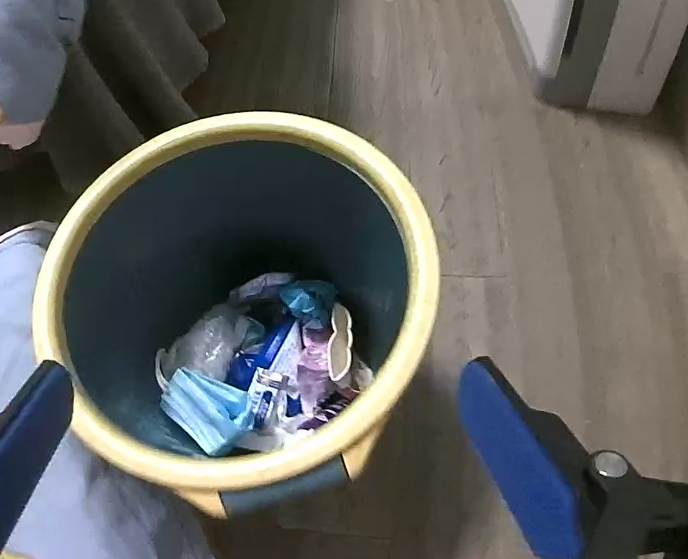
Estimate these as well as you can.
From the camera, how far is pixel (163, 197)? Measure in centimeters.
Maybe 35.5 centimeters.
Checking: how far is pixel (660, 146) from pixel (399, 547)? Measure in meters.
It comes to 0.695 meters.
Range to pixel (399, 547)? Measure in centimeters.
Depth: 43.4 centimeters.
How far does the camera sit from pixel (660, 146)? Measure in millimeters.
I'd estimate 649 millimeters.
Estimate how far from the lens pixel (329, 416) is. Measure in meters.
It's 0.438 meters away.
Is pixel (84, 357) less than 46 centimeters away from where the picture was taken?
Yes.
